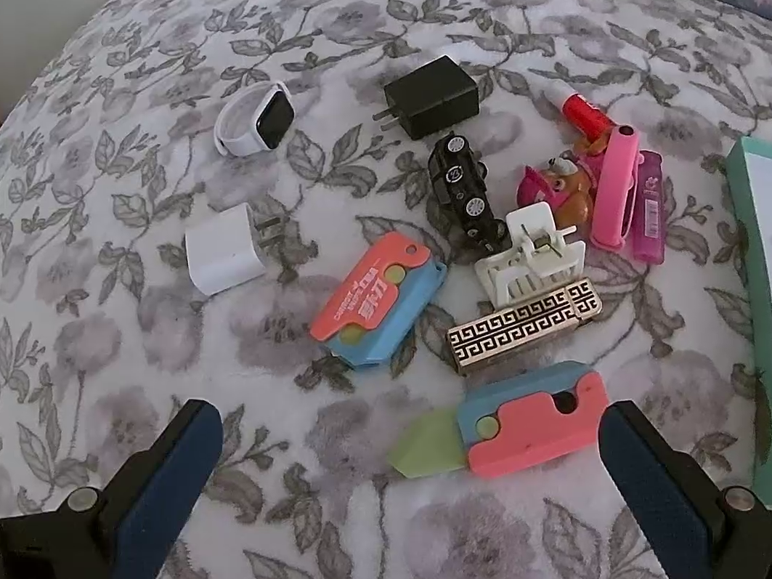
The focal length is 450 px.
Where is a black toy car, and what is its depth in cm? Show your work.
Location: (461, 189)
Edges: (437, 205), (487, 189)
Size in the image = √((487 − 437)² + (205 − 189)²) = 52 px
Real size ≈ 2.8 cm
Depth = focal length × real size / size in the image = 450 × 2.8 / 52 = 24.2 cm
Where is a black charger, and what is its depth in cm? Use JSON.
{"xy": [430, 97], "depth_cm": 26.9}
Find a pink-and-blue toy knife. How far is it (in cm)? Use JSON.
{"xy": [530, 418], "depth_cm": 18.6}
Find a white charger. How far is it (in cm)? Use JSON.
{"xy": [221, 257], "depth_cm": 23.3}
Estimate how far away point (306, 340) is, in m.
0.23
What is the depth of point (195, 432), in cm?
9.1
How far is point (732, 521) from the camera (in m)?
0.06
